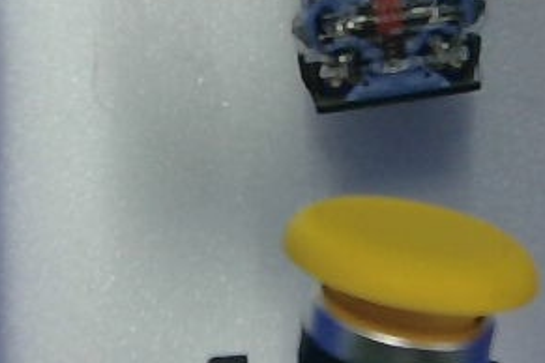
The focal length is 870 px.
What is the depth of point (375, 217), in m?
0.151
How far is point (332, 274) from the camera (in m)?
0.136
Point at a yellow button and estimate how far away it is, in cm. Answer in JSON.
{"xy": [399, 253], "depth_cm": 13.7}
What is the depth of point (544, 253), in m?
0.198
